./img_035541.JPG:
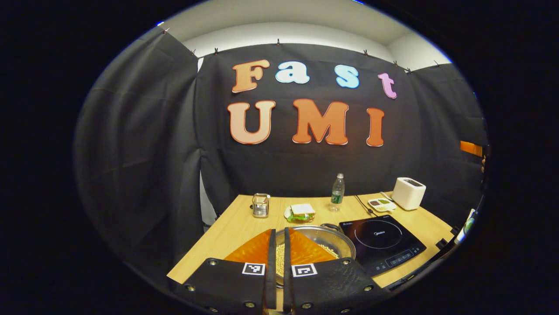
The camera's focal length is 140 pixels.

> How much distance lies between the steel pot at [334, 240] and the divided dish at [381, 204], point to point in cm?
Around 42.2cm
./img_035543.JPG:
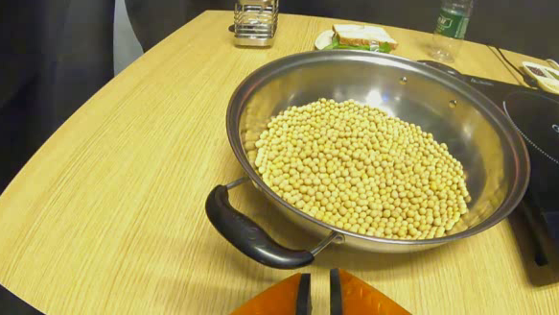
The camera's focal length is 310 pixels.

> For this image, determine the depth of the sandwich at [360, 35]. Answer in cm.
Around 47.7cm
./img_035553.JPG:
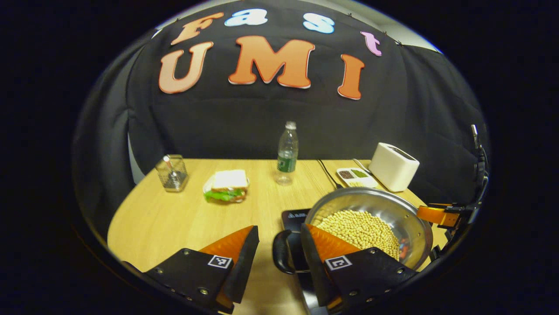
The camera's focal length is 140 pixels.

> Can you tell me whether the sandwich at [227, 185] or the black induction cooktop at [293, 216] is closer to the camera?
The black induction cooktop
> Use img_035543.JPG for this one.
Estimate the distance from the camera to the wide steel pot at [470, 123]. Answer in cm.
Around 28.0cm
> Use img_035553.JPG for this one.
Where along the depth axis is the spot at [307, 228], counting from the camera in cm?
Around 13.1cm
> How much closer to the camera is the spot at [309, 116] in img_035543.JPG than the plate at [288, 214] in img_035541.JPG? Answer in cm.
30.2cm
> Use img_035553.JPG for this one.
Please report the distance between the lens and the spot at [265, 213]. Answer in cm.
Around 33.6cm
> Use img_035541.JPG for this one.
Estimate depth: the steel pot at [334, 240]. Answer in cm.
Around 35.6cm
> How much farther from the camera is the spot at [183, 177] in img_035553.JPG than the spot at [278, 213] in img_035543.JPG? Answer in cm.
13.4cm
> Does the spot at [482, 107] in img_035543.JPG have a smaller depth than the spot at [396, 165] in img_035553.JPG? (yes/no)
Yes
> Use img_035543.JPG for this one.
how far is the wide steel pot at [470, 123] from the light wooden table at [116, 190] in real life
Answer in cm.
Around 37.7cm
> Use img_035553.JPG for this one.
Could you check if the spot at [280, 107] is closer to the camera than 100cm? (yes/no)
Yes
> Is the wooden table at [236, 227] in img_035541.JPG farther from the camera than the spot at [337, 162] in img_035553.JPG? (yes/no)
No
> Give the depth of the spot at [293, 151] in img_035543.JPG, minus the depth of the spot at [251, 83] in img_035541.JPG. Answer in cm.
-50.2cm
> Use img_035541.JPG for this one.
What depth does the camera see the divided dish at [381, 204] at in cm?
Around 56.5cm
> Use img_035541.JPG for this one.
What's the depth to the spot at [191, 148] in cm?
Around 78.6cm
